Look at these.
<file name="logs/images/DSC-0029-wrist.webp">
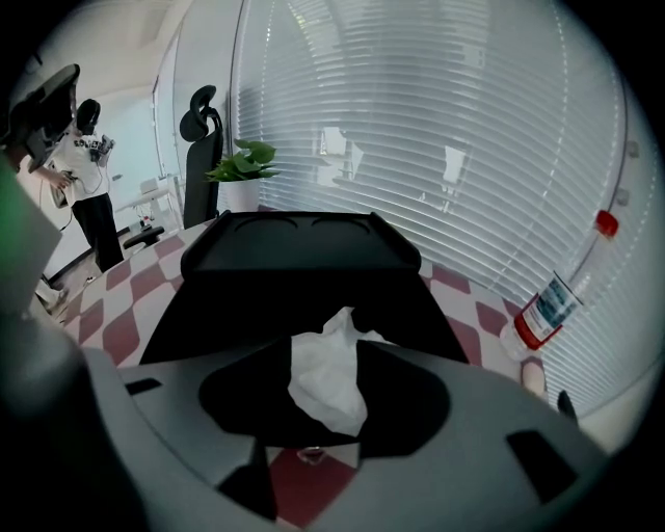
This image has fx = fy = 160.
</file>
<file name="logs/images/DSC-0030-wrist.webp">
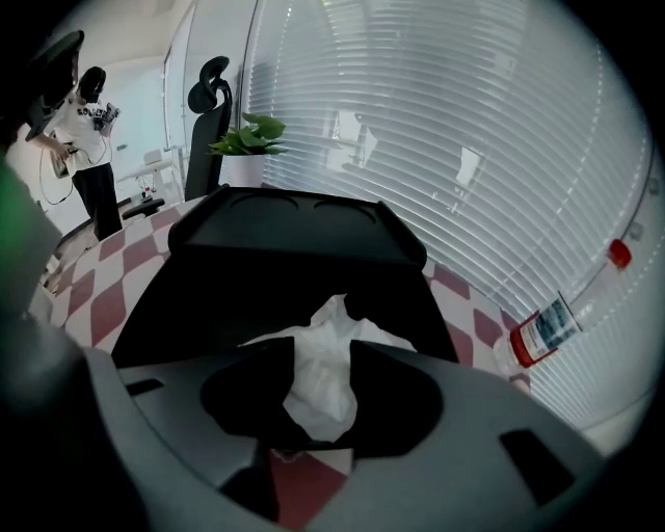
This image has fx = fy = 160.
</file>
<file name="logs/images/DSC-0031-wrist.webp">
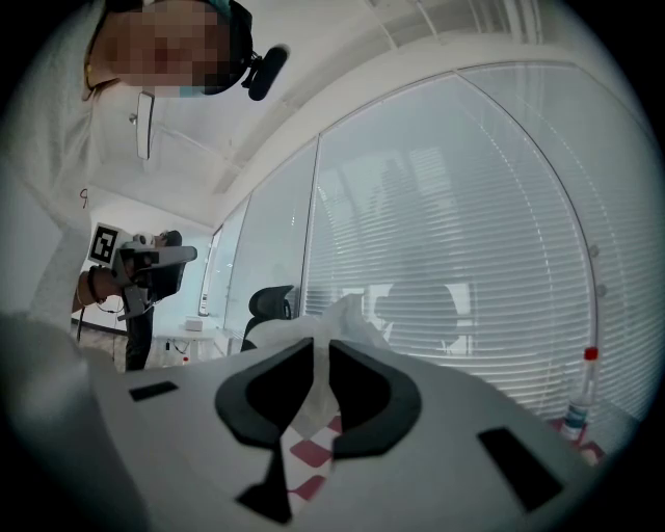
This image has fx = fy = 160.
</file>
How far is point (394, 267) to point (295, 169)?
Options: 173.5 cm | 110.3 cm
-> 110.3 cm
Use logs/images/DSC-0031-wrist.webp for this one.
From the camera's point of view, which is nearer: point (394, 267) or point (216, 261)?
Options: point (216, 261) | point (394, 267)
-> point (394, 267)
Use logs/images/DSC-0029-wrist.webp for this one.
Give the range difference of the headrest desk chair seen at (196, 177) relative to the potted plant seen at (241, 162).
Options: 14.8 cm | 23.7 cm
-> 14.8 cm
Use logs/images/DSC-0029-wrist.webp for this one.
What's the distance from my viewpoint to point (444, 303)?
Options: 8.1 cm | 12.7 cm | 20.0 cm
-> 20.0 cm
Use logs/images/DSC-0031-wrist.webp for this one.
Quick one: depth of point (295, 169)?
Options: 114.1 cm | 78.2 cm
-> 114.1 cm
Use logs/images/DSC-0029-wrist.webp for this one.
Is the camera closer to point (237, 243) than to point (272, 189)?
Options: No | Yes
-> Yes
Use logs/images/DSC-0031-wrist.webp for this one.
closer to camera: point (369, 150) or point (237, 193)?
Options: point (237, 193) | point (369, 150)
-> point (369, 150)
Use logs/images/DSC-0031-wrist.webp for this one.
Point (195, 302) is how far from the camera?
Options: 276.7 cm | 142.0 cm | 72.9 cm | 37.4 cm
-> 276.7 cm
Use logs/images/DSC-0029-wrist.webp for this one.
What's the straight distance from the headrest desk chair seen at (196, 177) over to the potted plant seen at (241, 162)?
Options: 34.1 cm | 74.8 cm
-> 34.1 cm
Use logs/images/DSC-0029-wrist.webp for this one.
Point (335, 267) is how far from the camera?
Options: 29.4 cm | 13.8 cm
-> 13.8 cm
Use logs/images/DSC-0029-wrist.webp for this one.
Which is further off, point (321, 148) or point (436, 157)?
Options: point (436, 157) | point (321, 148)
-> point (321, 148)
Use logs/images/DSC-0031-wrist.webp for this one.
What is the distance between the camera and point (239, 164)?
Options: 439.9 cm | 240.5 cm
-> 240.5 cm
